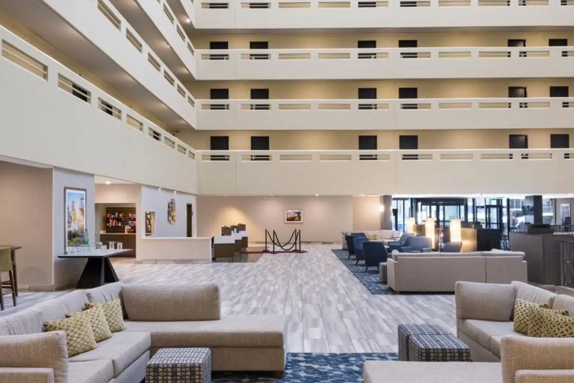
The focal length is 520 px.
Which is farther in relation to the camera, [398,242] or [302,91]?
[302,91]

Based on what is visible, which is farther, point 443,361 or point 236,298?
point 236,298

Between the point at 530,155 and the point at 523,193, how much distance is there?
5.25 ft

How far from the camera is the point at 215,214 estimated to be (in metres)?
24.5

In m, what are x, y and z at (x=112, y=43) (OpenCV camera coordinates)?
(-4.19, -3.54, 12.66)

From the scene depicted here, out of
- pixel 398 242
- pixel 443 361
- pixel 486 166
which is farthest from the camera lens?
pixel 486 166

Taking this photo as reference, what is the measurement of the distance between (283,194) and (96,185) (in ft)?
26.6

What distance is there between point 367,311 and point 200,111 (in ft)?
51.2

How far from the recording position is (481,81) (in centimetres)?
2235

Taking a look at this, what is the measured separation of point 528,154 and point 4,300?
19.4 meters

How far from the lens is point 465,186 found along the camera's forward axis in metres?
21.2

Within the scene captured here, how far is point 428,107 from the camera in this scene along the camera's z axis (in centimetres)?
2185

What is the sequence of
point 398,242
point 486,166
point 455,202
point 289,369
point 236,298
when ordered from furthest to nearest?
point 455,202
point 486,166
point 398,242
point 236,298
point 289,369

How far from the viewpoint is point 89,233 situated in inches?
466

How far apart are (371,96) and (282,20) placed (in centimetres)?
492

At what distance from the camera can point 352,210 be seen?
81.4 ft

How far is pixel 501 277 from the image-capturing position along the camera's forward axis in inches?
374

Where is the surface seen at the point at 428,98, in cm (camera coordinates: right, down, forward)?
(595, -390, 2234)

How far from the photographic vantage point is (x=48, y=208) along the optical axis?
10.1m

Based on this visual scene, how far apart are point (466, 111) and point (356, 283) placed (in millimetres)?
12838

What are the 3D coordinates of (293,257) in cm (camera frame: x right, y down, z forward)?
(22, 228, 1785)

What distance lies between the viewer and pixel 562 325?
153 inches

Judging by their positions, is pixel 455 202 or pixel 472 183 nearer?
pixel 472 183
